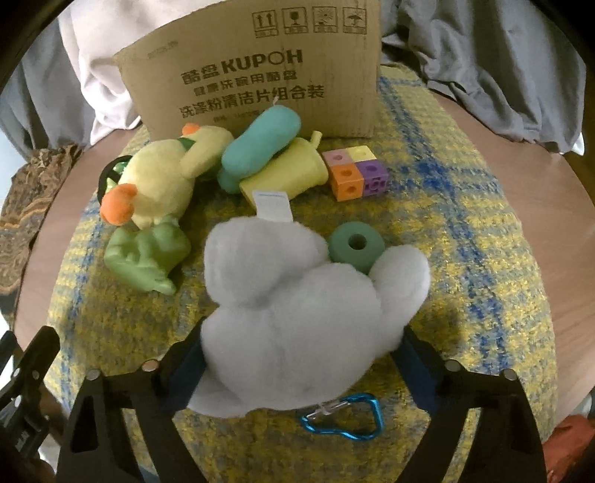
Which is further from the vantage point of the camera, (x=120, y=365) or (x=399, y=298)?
(x=120, y=365)

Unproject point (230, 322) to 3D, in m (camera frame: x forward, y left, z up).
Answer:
(0.082, 0.027, -0.026)

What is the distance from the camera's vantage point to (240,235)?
8.3cm

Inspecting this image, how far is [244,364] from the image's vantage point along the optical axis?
0.078m

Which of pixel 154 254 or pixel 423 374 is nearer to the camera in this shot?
pixel 423 374

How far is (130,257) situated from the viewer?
0.106 m

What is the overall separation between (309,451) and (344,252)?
0.116 meters

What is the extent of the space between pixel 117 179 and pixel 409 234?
0.238 metres

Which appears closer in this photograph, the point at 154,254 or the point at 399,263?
the point at 399,263

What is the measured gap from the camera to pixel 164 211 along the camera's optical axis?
132 millimetres

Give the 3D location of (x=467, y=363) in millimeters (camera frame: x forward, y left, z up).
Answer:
(100, -100, -65)

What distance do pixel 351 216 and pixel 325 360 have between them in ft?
0.352

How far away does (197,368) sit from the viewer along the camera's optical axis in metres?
0.080

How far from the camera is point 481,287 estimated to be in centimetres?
12.0

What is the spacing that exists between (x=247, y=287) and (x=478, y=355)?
141 millimetres

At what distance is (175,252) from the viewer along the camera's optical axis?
133 mm

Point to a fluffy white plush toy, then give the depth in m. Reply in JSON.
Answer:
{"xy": [298, 316], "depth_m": 0.079}

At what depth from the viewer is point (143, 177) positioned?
0.117 metres
